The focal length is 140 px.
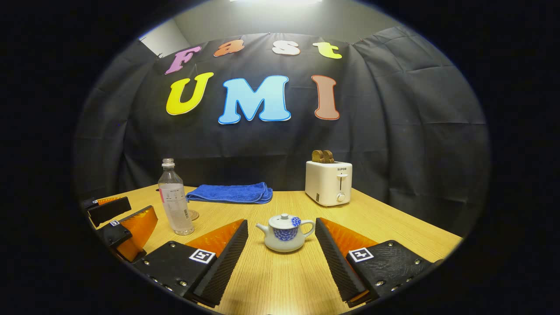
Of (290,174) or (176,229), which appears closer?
(176,229)

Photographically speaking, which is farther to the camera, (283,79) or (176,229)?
(283,79)

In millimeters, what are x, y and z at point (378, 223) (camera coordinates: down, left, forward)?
(176, -239, 249)

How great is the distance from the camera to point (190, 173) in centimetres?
65.0

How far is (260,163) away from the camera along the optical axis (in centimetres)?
69.2

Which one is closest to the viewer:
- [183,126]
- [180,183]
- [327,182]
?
[180,183]

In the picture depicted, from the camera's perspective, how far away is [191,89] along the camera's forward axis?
636mm

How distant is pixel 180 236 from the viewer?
0.662 feet

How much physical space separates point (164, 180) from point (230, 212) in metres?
0.23

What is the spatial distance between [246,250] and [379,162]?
2.794 feet

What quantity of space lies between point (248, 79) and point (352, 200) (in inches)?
33.77

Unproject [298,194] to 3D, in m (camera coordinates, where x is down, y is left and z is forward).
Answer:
(0.167, -0.076, 0.592)

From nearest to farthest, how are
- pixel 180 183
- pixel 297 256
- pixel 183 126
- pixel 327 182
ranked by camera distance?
1. pixel 297 256
2. pixel 180 183
3. pixel 327 182
4. pixel 183 126

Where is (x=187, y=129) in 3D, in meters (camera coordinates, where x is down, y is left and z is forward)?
(-0.200, 0.523, 0.638)

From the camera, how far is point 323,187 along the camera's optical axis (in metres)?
0.43

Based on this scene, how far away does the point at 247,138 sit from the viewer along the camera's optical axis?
26.91 inches

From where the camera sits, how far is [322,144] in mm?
685

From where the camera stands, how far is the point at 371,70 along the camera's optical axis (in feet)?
2.26

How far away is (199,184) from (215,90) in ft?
2.10

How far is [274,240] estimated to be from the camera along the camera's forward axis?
199 mm

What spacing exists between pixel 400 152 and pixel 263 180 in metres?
0.82

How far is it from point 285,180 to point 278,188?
5.9 cm
